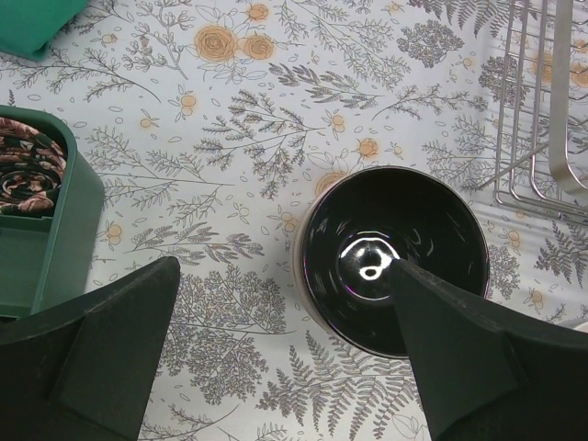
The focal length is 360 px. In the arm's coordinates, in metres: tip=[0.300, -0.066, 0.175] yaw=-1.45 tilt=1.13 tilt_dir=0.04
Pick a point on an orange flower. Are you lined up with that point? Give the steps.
Orange flower: pixel (215, 41)
Where the gripper would land, going straight down: (251, 290)
Offset right in the picture: about -0.043 m
Offset up in the picture: about 0.231 m
Picture right, in the arm's axes = (cos(yaw), sin(yaw)) = (cos(-1.45), sin(-1.45)) = (0.121, -0.993)
Picture up, in the arm's axes = (-sin(yaw), cos(yaw)) = (0.993, 0.121)
Move = offset right * picture right + offset up * picture up = -0.043 * (0.121, -0.993) + 0.231 * (0.993, 0.121) = (0.224, 0.071) m
Target = tip + move = (0.300, -0.066) + (0.224, 0.071) = (0.524, 0.005) m
Length of the move = sqrt(0.224^2 + 0.071^2) = 0.235 m
Lined up (within 0.02 m)? 0.235 >= 0.02, so no
